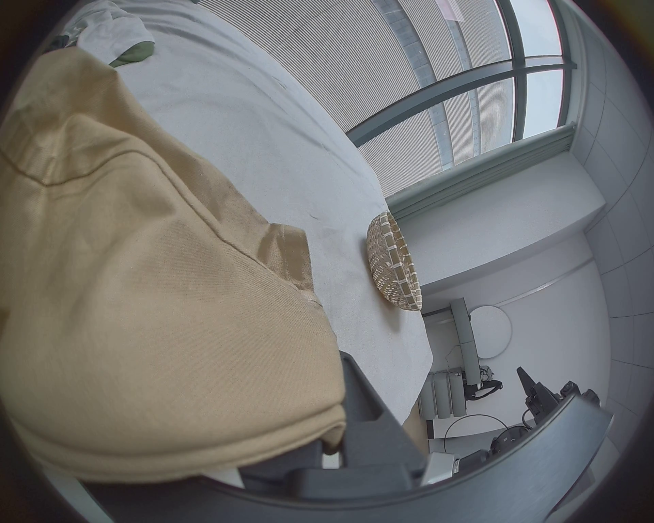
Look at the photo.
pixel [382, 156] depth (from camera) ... 126.1 cm
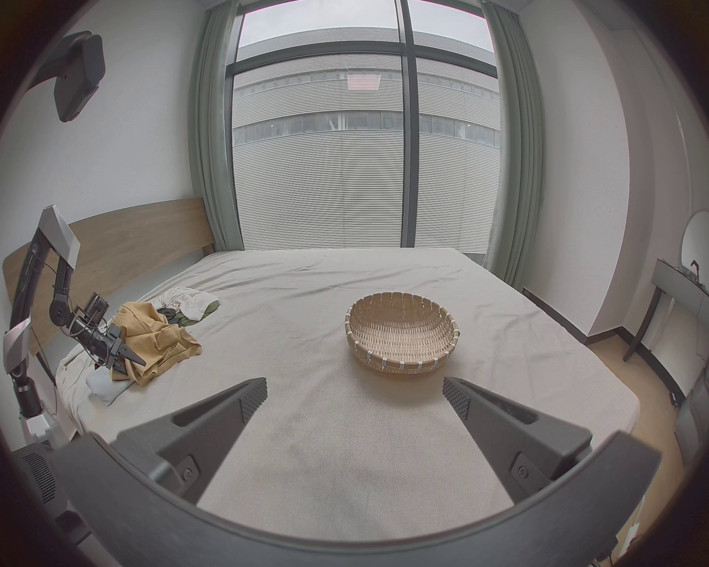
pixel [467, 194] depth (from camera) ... 124.2 cm
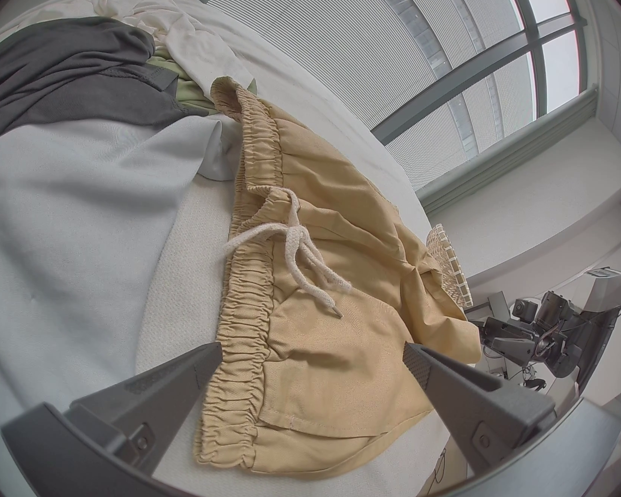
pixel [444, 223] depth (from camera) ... 175.1 cm
